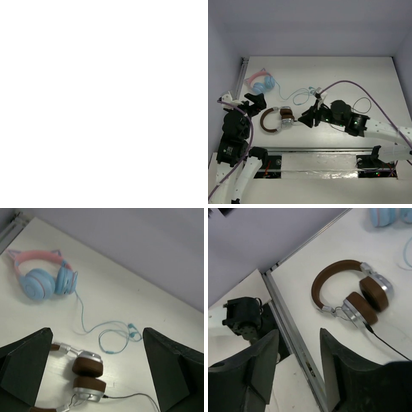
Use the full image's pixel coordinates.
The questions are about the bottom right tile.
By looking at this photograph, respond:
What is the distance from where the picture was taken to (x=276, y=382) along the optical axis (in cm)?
40.8

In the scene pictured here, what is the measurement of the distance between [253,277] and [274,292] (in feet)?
0.444

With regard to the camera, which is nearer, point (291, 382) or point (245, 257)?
point (291, 382)

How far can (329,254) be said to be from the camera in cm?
51.7

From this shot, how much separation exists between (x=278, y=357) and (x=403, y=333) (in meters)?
0.295

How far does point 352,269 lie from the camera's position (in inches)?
17.56

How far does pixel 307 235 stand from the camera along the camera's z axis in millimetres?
633

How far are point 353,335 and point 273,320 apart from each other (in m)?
0.235

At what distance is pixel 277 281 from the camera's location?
1.871 feet

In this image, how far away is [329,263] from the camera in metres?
0.502

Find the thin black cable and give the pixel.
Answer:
(395,349)

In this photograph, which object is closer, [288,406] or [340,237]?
[288,406]

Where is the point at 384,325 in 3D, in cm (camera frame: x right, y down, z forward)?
(15.8, 3.2, 36.2)

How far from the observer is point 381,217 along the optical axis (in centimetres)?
43.1

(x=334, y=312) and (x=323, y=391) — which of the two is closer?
(x=323, y=391)

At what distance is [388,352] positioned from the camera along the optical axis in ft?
1.102

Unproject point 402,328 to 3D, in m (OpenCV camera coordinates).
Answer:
(0.187, 0.037, 0.344)

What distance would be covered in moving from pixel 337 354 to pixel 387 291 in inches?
11.18
